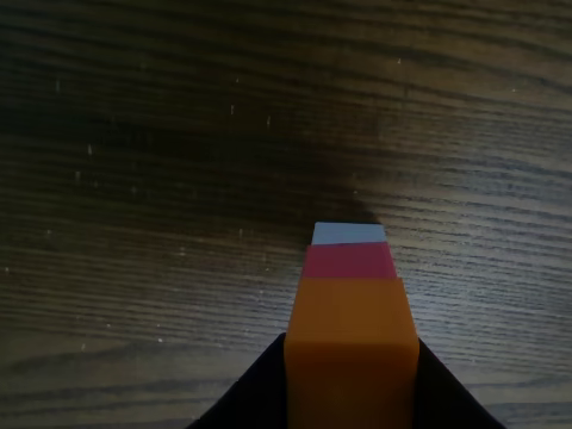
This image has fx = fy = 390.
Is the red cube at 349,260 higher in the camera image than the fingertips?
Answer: yep
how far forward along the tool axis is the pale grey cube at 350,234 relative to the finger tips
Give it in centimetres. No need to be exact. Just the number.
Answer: 5
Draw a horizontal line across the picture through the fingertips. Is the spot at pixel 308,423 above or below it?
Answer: below
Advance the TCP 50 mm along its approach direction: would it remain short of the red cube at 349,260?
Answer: nope
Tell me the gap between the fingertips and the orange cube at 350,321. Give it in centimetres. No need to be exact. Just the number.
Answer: 2
